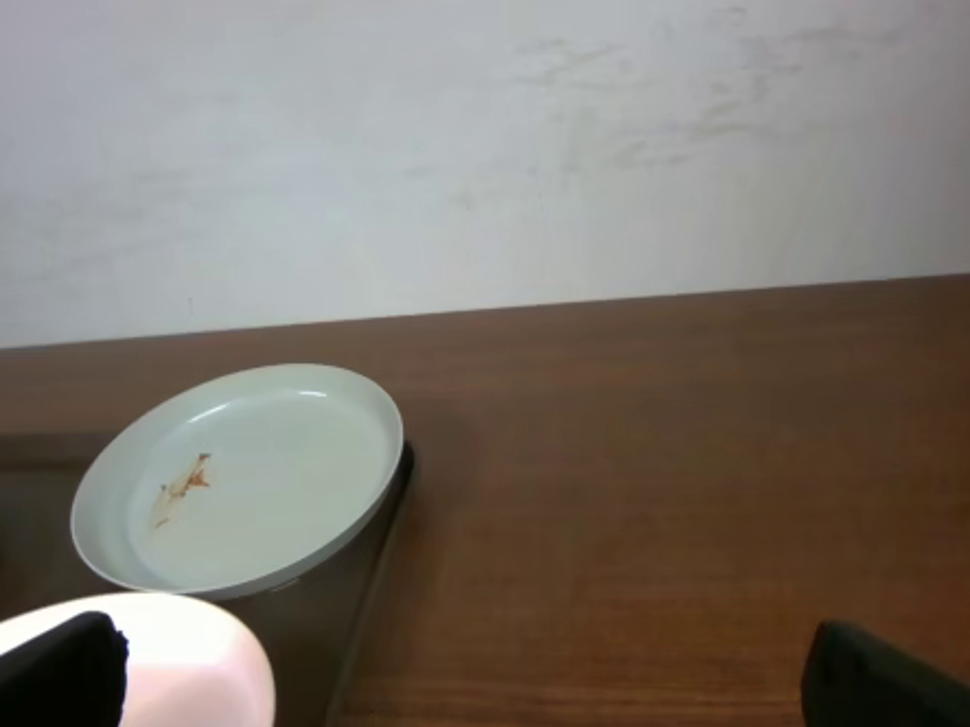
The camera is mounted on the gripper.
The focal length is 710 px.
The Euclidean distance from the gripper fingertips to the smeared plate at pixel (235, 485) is 35.2 cm.
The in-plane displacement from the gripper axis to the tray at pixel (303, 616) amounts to 7.5 cm left and 16.4 cm down.
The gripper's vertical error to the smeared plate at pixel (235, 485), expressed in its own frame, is 15.4 cm down.
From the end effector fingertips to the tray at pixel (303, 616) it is 26.1 cm.
